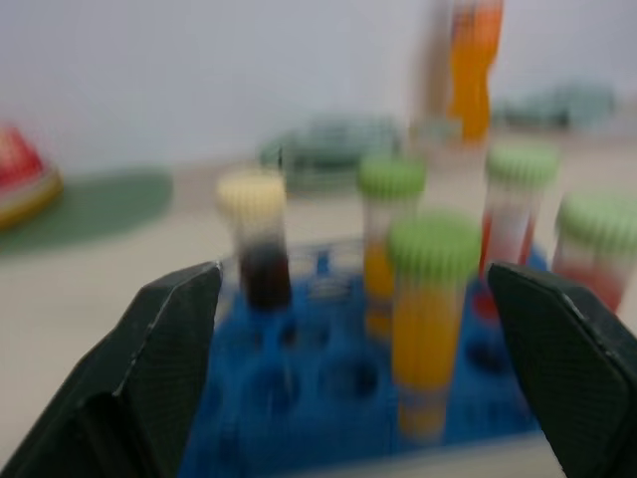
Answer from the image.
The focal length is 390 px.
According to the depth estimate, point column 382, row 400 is 6.7 inches from the camera.
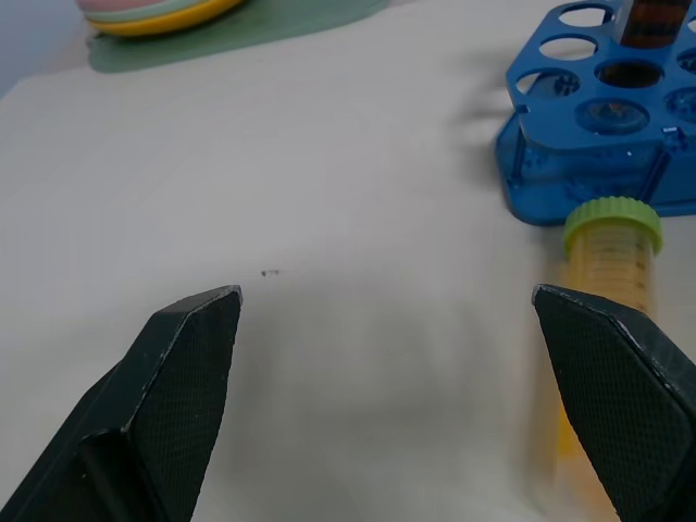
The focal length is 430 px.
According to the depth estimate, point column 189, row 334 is 2.9 inches from the camera.
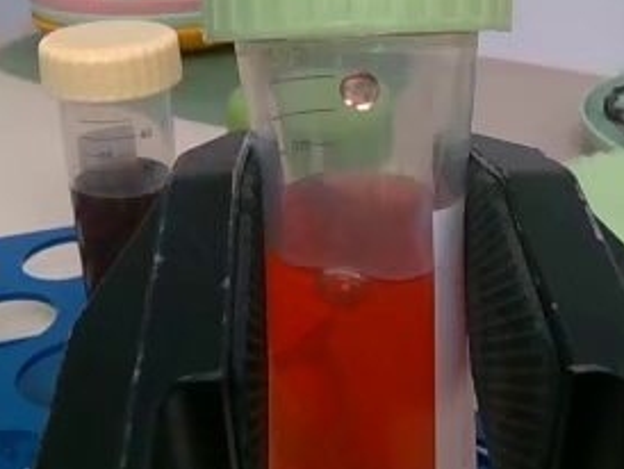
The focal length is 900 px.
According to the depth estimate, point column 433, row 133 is 3.6 inches from the camera.
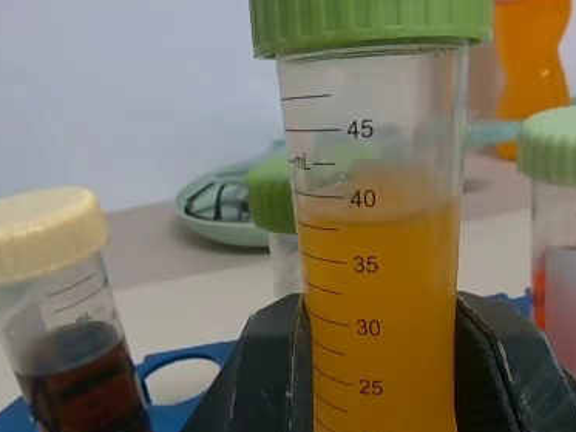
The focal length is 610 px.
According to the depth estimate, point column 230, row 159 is 22.0 inches from the camera.
